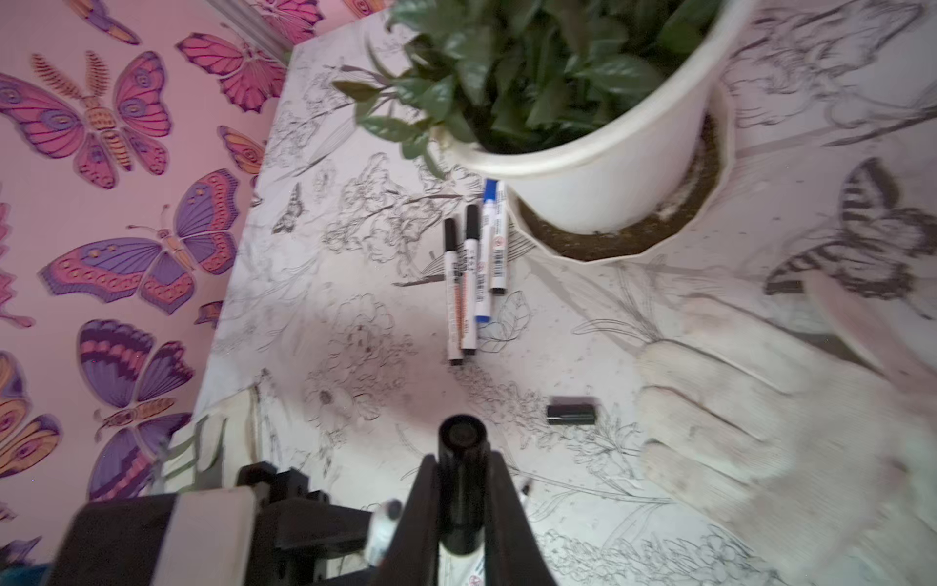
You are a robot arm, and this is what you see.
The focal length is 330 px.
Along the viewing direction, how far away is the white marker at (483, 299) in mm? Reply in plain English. The white marker at (483, 299) sits about 297mm away.
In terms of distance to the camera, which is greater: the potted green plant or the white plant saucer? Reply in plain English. the white plant saucer
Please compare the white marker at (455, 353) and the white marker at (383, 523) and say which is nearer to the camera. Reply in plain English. the white marker at (383, 523)
